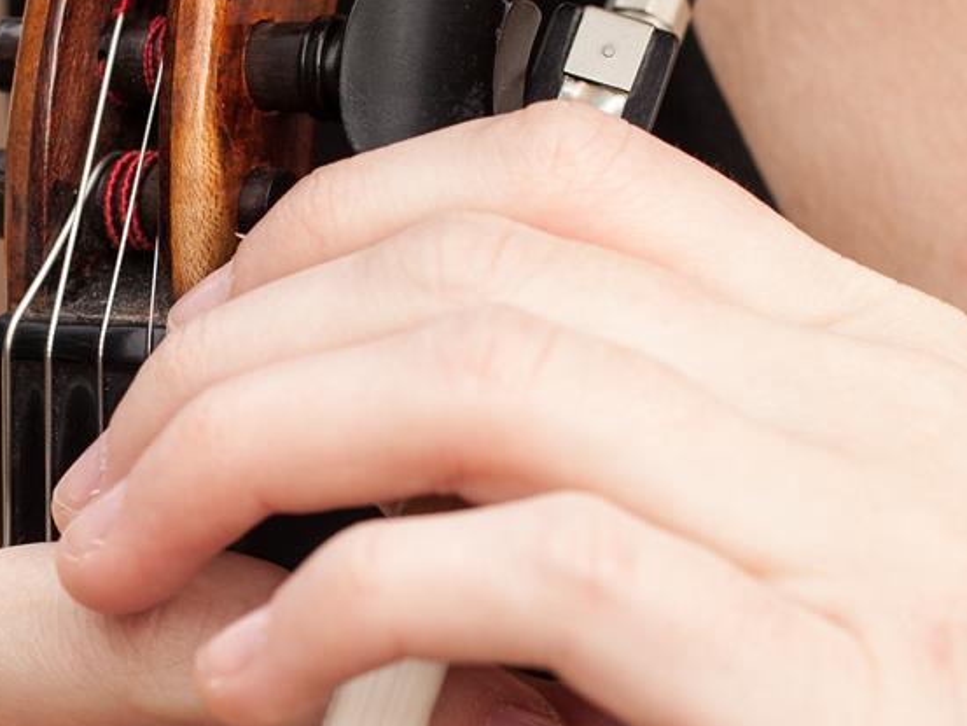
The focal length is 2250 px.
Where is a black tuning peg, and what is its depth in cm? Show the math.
Position in the image: (403, 49)
Opposite edges: (249, 88), (539, 18)
Apparent size = √((539 - 249)² + (88 - 18)²) = 298 px
True size ≈ 3.4 cm
Distance from the camera = focal length × true size / apparent size = 2250 × 3.4 / 298 = 25.7 cm
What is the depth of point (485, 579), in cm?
19.6
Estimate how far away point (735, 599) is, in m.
0.198
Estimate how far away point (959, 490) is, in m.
0.217
